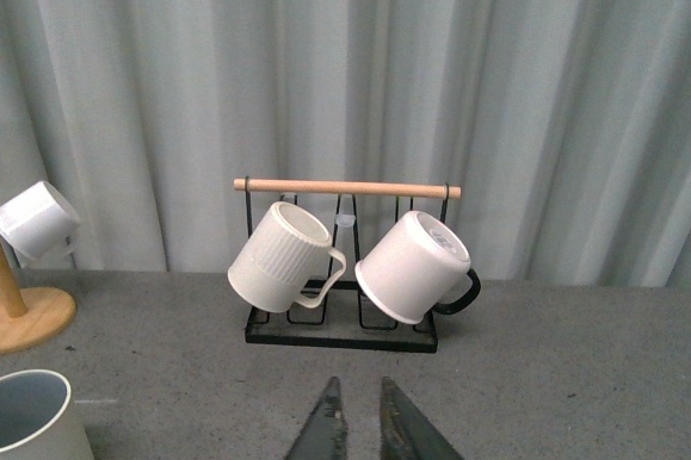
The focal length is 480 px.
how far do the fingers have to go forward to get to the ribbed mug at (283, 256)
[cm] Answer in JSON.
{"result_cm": 35.3}
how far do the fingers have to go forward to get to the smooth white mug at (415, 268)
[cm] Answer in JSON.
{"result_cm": 33.2}
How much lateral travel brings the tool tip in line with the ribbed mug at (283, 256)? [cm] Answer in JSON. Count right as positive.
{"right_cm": -3.6}
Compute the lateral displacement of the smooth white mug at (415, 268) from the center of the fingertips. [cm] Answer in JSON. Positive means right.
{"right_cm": 9.4}
